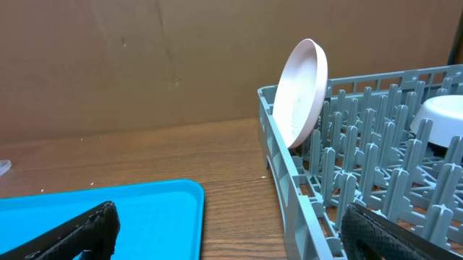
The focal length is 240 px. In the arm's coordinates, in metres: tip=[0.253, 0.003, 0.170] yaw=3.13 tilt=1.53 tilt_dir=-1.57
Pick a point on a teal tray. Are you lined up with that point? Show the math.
Teal tray: at (155, 220)
Going straight down, the gripper lands: below the picture
Offset right in the picture ≈ -0.130 m
Offset up in the picture ≈ 0.172 m
Picture right, in the arm's axes = (cos(yaw), sin(yaw)) = (cos(3.13), sin(3.13)) = (-1.000, 0.012)
Picture up, in the arm's axes = (-sin(yaw), cos(yaw)) = (-0.012, -1.000)
Move = offset right · picture right + offset up · picture up = -0.130 · (-1.000, 0.012) + 0.172 · (-0.012, -1.000) = (0.128, -0.174) m
Goal = tip + move = (0.253, 0.003) + (0.128, -0.174) = (0.381, -0.171) m
Distance to move = √(0.128² + (-0.174)²) = 0.216 m
Lined up (within 0.02 m)? 0.216 ≥ 0.02, so no
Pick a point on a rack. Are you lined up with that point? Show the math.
Rack: at (290, 173)
Going straight down, the gripper lands: below the picture
Offset right in the picture ≈ 0.051 m
Offset up in the picture ≈ 0.122 m
Picture right, in the arm's axes = (cos(yaw), sin(yaw)) = (cos(3.13), sin(3.13)) = (-1.000, 0.012)
Picture up, in the arm's axes = (-sin(yaw), cos(yaw)) = (-0.012, -1.000)
Move = offset right · picture right + offset up · picture up = 0.051 · (-1.000, 0.012) + 0.122 · (-0.012, -1.000) = (-0.052, -0.121) m
Goal = tip + move = (0.253, 0.003) + (-0.052, -0.121) = (0.201, -0.118) m
Distance to move = √((-0.052)² + (-0.121)²) = 0.132 m
Lined up (within 0.02 m)? 0.132 ≥ 0.02, so no
